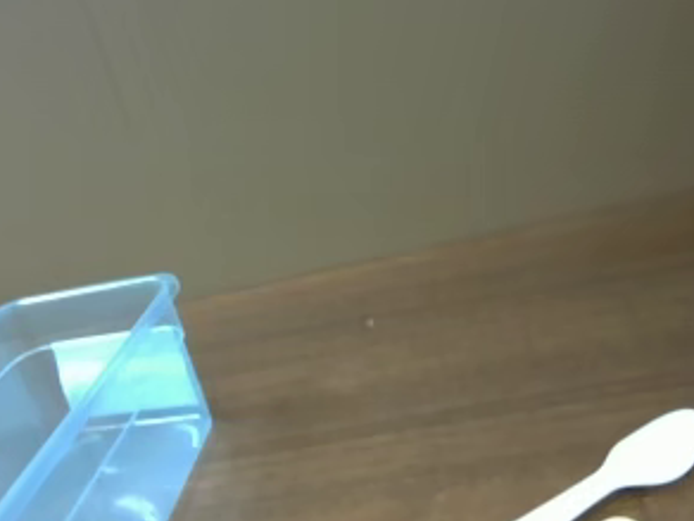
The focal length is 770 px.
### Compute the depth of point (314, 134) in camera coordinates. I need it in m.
0.604 meters

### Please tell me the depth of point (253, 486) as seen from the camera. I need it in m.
0.416 meters

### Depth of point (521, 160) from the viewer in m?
0.602 meters

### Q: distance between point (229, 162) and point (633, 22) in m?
0.323 meters

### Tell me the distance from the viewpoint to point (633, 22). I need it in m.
0.555 meters

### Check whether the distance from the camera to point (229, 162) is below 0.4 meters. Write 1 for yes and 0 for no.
0

